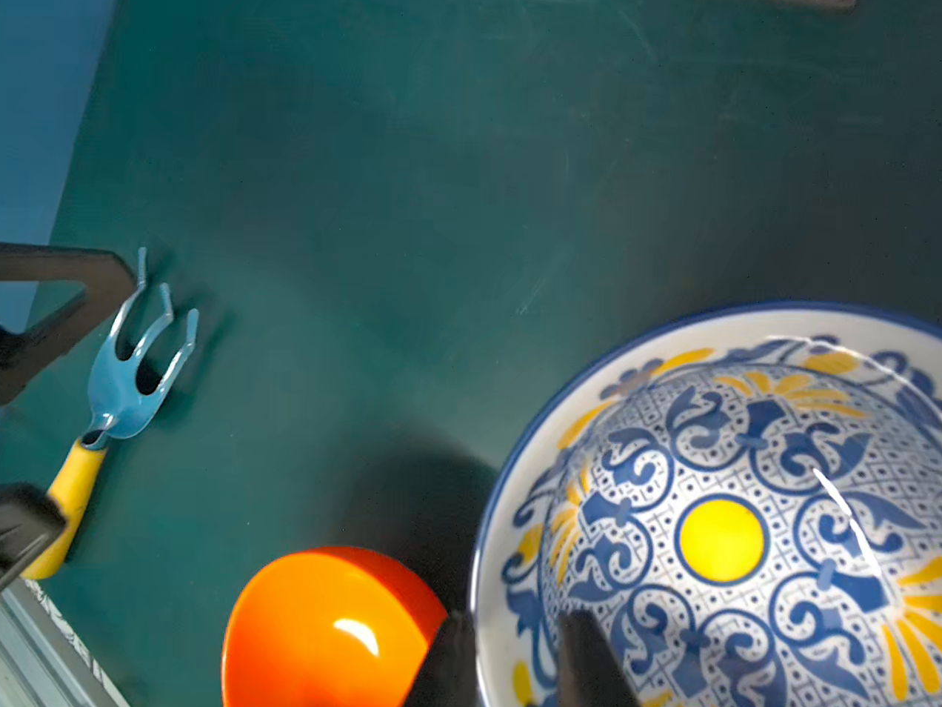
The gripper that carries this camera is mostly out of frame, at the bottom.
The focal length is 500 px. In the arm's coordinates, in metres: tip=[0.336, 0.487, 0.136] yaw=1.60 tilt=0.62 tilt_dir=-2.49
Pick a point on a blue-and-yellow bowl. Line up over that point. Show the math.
Blue-and-yellow bowl: pixel (817, 562)
Going straight down, the gripper lands at: (628, 515)
Gap right in the image: about 0.058 m
Gap up in the image: about 0.004 m
Image right, in the arm's axes = (cos(yaw), sin(yaw)) = (cos(1.60), sin(1.60)) = (-0.029, 1.000)
Image up, in the arm's axes = (-sin(yaw), cos(yaw)) = (-1.000, -0.029)
Move = gap right * image right + gap up * image up = 0.058 * (-0.029, 1.000) + 0.004 * (-1.000, -0.029) = (-0.006, 0.058) m
Goal = tip + move = (0.336, 0.487) + (-0.006, 0.058) = (0.330, 0.545) m
Length of the move = sqrt((-0.006)^2 + 0.058^2) = 0.058 m
Lined up before the move (within 0.02 m)? 0.058 >= 0.02, so no
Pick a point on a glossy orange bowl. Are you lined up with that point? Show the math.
Glossy orange bowl: pixel (324, 684)
Going straight down, the gripper lands at: (628, 515)
Gap right in the image: about -0.137 m
Gap up in the image: about -0.082 m
Image right, in the arm's axes = (cos(yaw), sin(yaw)) = (cos(1.60), sin(1.60)) = (-0.029, 1.000)
Image up, in the arm's axes = (-sin(yaw), cos(yaw)) = (-1.000, -0.029)
Move = gap right * image right + gap up * image up = -0.137 * (-0.029, 1.000) + (-0.082) * (-1.000, -0.029) = (0.086, -0.135) m
Goal = tip + move = (0.336, 0.487) + (0.086, -0.135) = (0.422, 0.352) m
Length of the move = sqrt(0.086^2 + (-0.135)^2) = 0.160 m
Lined up (within 0.02 m)? 0.160 >= 0.02, so no
